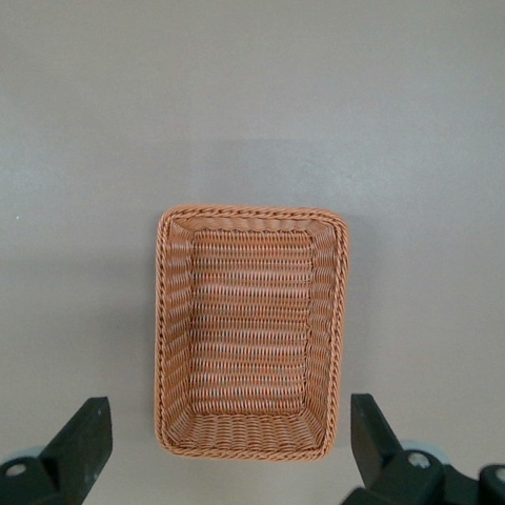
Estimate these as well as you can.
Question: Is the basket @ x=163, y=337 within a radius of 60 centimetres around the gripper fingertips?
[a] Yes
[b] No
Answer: a

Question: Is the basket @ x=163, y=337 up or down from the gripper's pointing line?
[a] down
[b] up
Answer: a

